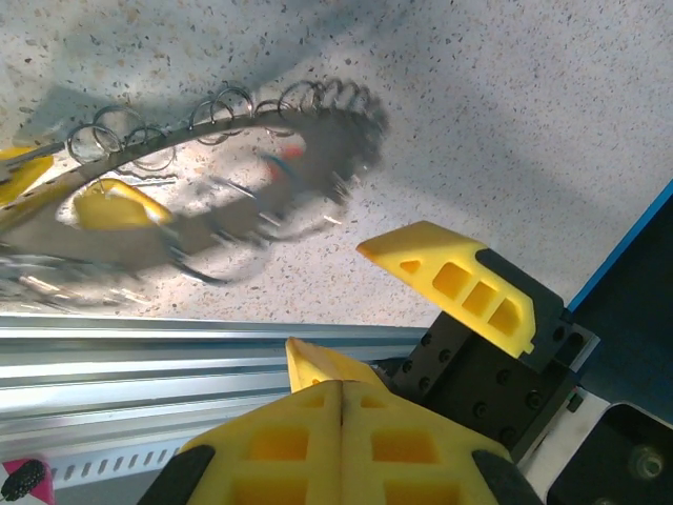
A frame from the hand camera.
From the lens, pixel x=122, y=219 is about 21.4 centimeters away.
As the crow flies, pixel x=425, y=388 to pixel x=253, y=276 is 14.4 centimeters.
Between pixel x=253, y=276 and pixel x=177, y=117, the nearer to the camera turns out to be pixel x=177, y=117.
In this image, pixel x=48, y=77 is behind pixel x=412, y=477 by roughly 10.8 centimeters.
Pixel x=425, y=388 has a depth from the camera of 18.4 centimeters.
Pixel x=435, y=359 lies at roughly 18.6 centimeters from the camera.
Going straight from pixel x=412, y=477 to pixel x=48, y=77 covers 19.8 centimeters.
